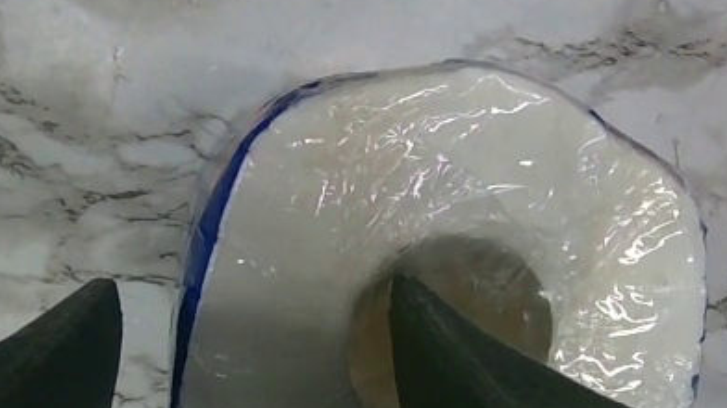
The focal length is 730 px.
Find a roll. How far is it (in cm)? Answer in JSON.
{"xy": [464, 177], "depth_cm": 13.0}
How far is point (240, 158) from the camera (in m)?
0.127
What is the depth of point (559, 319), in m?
0.138
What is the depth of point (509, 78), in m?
0.129
